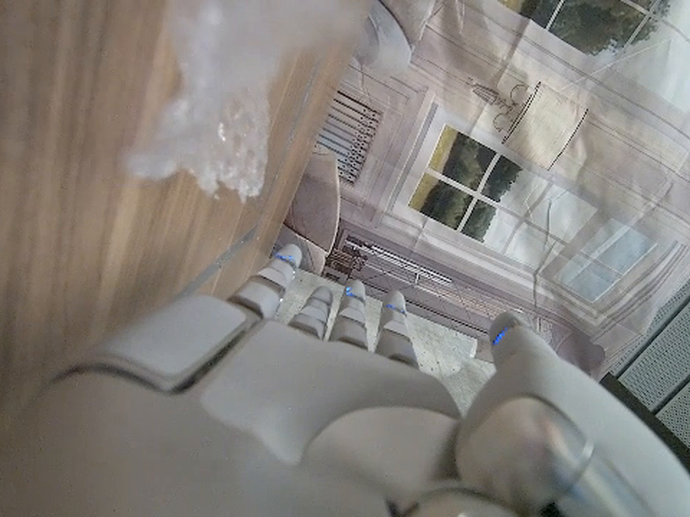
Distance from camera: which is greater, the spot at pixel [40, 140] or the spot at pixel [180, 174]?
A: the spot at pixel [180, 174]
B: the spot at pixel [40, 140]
A: the spot at pixel [180, 174]
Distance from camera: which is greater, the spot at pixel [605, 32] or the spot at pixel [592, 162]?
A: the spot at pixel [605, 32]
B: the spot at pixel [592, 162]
B: the spot at pixel [592, 162]
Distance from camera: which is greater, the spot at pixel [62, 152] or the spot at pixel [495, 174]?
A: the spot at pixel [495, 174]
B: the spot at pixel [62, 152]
A: the spot at pixel [495, 174]
